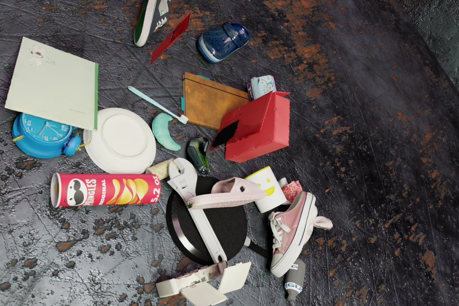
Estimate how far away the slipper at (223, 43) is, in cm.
124.9
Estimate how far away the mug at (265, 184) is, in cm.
106.9
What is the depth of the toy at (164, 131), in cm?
99.9
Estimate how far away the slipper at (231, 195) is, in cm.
93.1
